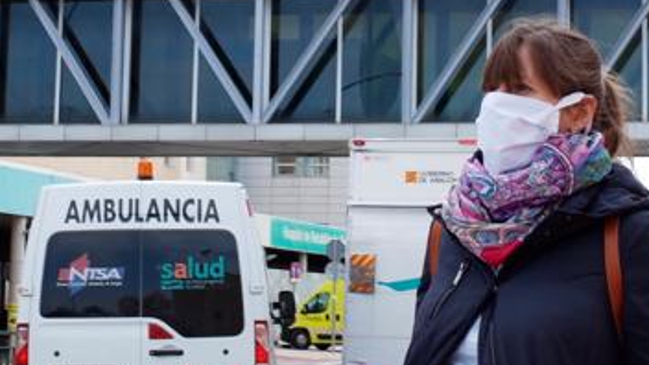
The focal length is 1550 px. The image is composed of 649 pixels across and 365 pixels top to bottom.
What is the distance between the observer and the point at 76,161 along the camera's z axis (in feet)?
173

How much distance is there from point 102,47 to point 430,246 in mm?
24057

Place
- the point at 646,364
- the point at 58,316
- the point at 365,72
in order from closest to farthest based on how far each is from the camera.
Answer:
1. the point at 646,364
2. the point at 58,316
3. the point at 365,72

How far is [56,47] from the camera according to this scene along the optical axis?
1056 inches

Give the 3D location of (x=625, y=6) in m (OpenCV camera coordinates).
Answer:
(4.78, -2.79, 24.71)

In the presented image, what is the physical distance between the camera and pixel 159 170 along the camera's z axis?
61.7 metres

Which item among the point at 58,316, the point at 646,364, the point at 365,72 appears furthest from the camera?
the point at 365,72

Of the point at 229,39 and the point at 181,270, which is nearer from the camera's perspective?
the point at 181,270

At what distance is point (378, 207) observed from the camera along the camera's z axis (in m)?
16.4

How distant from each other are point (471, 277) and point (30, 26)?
24.9 meters

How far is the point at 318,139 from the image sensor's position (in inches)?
1004

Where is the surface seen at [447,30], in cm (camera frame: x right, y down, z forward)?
(200, -248, 2536)

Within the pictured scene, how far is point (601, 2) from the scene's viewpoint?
24778 millimetres

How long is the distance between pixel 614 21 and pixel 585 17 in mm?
477

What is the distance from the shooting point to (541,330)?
2.68 m

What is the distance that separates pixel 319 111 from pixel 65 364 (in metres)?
13.8

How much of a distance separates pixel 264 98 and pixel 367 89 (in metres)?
1.73

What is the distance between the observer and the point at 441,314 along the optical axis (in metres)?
2.81

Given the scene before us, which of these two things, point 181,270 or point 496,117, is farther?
point 181,270

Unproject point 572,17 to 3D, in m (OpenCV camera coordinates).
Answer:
(3.94, -2.63, 24.77)

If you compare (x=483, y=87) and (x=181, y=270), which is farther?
(x=181, y=270)

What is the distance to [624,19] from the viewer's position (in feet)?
81.2

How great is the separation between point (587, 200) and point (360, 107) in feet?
75.5
